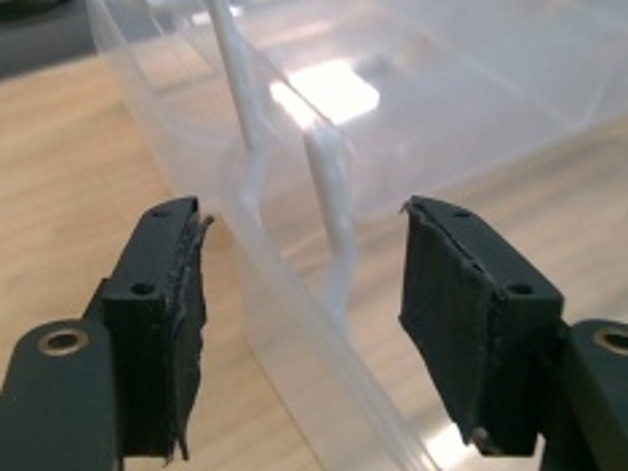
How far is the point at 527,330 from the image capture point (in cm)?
7.7

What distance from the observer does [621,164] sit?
402mm

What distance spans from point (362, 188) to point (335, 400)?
17.0 centimetres

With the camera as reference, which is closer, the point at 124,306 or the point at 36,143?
the point at 124,306

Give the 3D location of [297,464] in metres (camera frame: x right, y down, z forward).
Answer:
(-0.008, 0.097, 0.252)

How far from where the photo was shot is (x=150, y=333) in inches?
2.81

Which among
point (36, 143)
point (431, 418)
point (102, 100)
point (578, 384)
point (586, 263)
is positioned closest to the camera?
point (578, 384)

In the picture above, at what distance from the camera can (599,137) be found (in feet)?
1.381

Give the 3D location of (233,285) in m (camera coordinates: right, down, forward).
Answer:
(-0.044, 0.027, 0.313)

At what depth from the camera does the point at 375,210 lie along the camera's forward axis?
355mm

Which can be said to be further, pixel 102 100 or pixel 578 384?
pixel 102 100

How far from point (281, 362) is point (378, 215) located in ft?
0.433

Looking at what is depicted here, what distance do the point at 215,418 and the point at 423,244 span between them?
192 millimetres

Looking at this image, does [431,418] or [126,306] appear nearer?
[126,306]

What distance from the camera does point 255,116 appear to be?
201mm

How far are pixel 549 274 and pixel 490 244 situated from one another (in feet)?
0.866

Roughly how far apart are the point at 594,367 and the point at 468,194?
1.032 ft

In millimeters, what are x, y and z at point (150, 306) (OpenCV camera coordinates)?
(-20, 9, 70)

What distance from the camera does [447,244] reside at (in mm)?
91

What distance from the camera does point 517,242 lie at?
34.6 cm

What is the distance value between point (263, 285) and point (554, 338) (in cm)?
16.8

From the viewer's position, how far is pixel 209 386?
272 millimetres

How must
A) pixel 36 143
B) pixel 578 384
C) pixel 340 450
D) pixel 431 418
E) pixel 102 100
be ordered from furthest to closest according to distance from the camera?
pixel 102 100
pixel 36 143
pixel 431 418
pixel 340 450
pixel 578 384
